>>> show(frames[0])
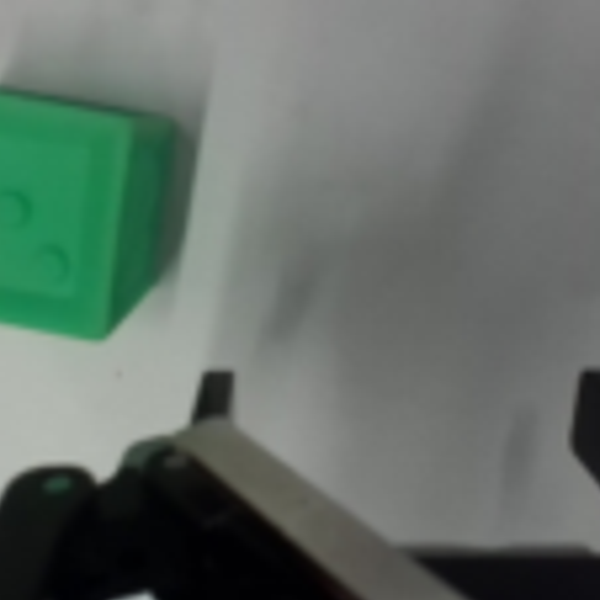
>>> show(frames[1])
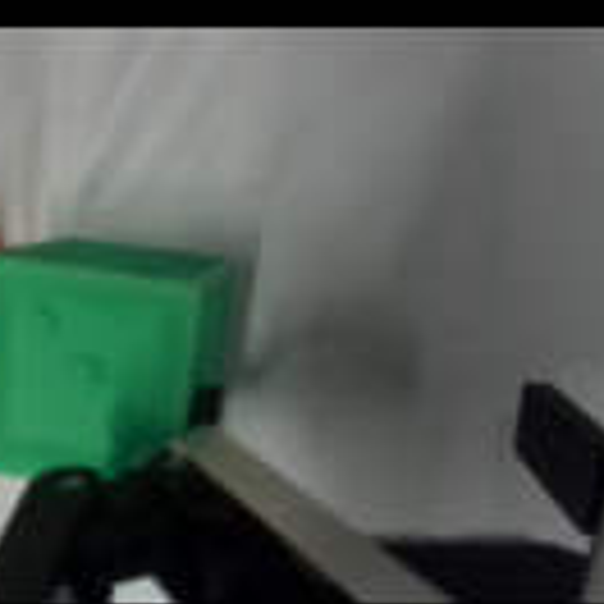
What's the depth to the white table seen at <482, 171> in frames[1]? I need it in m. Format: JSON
{"answer_m": 0.162}
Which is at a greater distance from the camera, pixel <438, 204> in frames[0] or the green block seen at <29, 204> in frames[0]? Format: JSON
{"answer": "pixel <438, 204> in frames[0]"}
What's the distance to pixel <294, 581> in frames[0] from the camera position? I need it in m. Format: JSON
{"answer_m": 0.083}
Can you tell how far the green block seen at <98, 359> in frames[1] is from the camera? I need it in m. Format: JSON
{"answer_m": 0.124}
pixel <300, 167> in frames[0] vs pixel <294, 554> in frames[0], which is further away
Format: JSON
{"answer": "pixel <300, 167> in frames[0]"}
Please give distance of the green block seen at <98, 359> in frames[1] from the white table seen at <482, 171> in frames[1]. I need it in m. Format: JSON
{"answer_m": 0.116}
